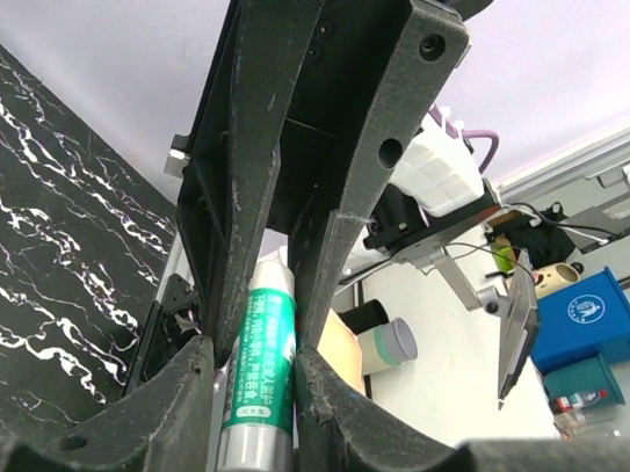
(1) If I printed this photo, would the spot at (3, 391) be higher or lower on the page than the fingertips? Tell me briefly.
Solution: The spot at (3, 391) is lower in the photo.
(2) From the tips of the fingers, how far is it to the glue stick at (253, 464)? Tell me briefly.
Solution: About 4.1 cm from the glue stick.
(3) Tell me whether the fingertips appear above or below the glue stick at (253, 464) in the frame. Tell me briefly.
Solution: In the frame, the fingertips are above the glue stick at (253, 464).
